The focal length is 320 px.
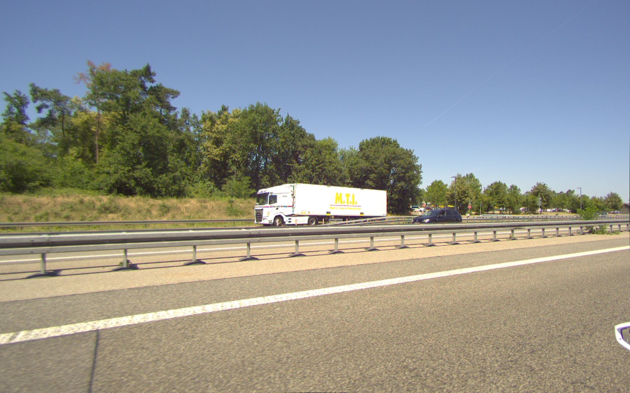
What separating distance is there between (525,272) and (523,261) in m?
1.36

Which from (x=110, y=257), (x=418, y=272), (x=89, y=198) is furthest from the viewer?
(x=89, y=198)

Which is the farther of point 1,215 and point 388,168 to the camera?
point 388,168

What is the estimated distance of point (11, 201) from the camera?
89.9ft

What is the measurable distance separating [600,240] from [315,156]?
3742cm

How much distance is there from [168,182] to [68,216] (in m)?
15.5

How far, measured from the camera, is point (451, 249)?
976 centimetres

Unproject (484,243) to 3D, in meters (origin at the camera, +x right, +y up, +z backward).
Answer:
(5.89, -1.51, -11.36)

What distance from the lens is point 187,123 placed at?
77805 millimetres

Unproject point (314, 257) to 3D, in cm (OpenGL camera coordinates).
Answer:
(-8, -139, -797)

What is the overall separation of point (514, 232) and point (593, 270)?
987cm

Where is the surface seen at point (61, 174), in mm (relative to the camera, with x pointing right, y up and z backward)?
(-32424, 2932, -40962)

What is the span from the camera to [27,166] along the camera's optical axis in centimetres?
3959

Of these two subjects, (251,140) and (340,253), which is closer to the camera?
(340,253)

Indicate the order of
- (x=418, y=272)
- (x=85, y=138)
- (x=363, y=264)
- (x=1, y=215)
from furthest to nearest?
(x=85, y=138), (x=1, y=215), (x=363, y=264), (x=418, y=272)

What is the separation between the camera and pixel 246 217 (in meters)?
33.5

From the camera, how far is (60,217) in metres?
26.6

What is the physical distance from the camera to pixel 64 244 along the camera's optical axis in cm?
596

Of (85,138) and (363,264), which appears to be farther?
(85,138)

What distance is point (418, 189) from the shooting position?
6582 cm

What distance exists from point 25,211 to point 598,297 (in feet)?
117

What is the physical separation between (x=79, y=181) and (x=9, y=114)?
38.9 meters

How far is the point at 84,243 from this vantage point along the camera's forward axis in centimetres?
612
